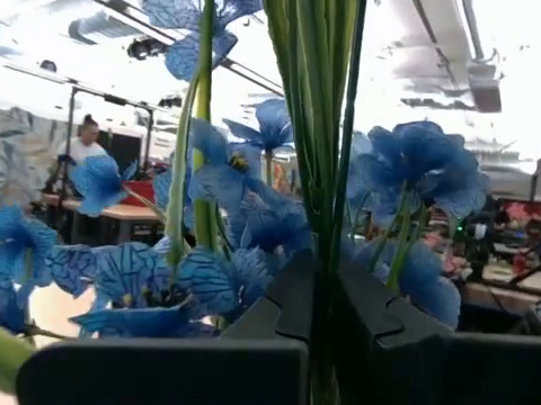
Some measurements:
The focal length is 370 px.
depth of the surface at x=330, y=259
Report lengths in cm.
9.3
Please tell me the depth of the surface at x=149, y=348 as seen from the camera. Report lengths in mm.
35
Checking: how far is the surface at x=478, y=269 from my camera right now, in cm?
159.4
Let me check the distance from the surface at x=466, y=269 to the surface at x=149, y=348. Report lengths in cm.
185.5
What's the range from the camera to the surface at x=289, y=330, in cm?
6.1
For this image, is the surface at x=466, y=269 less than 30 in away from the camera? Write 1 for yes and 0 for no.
0
